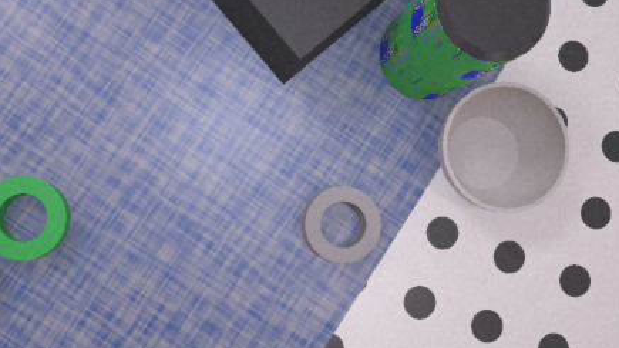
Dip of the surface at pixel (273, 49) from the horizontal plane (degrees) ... 90
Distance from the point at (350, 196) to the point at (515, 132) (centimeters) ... 13.3
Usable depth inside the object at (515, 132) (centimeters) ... 3.6
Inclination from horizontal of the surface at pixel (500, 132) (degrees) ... 1
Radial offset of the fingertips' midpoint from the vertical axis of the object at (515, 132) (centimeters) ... 22.7
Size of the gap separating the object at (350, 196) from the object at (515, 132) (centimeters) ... 5.0
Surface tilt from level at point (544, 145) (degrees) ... 67
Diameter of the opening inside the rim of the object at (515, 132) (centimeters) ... 8.2
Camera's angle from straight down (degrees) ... 11
